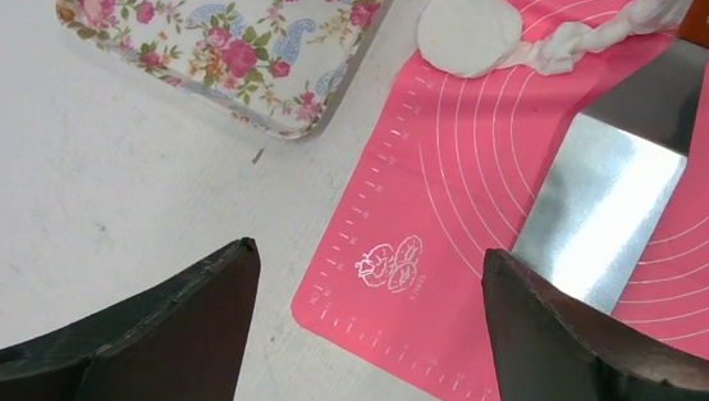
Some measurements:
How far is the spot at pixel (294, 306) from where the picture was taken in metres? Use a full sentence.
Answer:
The spot at pixel (294, 306) has a depth from the camera of 0.373 metres.
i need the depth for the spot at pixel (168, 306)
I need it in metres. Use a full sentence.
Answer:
Measured from the camera, the spot at pixel (168, 306) is 0.100 metres away.
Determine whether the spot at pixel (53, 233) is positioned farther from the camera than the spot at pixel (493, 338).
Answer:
yes
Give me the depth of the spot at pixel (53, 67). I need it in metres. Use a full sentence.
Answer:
The distance from the camera to the spot at pixel (53, 67) comes out to 0.415 metres.
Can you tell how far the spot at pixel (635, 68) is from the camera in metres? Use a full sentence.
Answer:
The spot at pixel (635, 68) is at a depth of 0.337 metres.
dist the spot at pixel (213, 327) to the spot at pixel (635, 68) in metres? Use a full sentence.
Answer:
The estimated distance from the spot at pixel (635, 68) to the spot at pixel (213, 327) is 0.320 metres.
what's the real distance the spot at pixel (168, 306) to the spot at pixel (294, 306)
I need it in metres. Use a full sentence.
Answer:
The spot at pixel (168, 306) and the spot at pixel (294, 306) are 0.278 metres apart.
